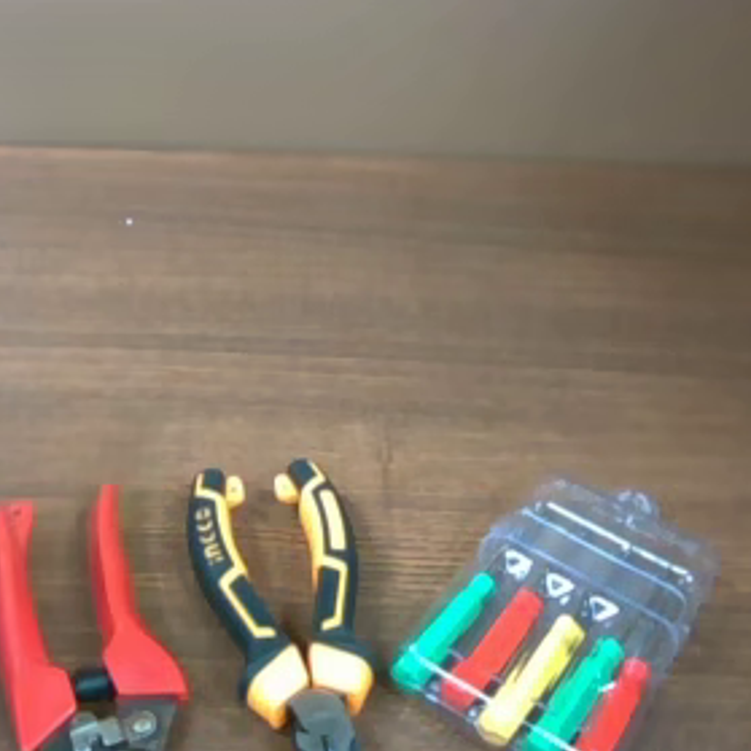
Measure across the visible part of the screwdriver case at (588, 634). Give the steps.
Physical size ≈ 7.3 cm
Edges: (473, 558), (662, 683)
Size in pixels = √((662 - 473)² + (683 - 558)²) = 227 px
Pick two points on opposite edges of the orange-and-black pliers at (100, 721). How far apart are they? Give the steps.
Physical size ≈ 4.7 cm
Edges: (20, 741), (185, 701)
Size in pixels = √((185 - 20)² + (741 - 701)²) = 170 px
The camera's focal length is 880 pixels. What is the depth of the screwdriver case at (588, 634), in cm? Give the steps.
Distance = focal length × physical size / size in pixels = 880 × 7.3 / 227 = 28.3 cm
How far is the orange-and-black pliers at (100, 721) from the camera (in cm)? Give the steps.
Distance = focal length × physical size / size in pixels = 880 × 4.7 / 170 = 24.3 cm
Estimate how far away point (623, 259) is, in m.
0.50
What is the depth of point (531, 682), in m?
0.27
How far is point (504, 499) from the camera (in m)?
0.35
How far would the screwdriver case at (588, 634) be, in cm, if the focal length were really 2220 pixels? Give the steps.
Distance = focal length × physical size / size in pixels = 2220 × 7.3 / 227 = 71.4 cm
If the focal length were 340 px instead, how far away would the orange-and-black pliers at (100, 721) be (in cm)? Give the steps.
Distance = focal length × physical size / size in pixels = 340 × 4.7 / 170 = 9.4 cm
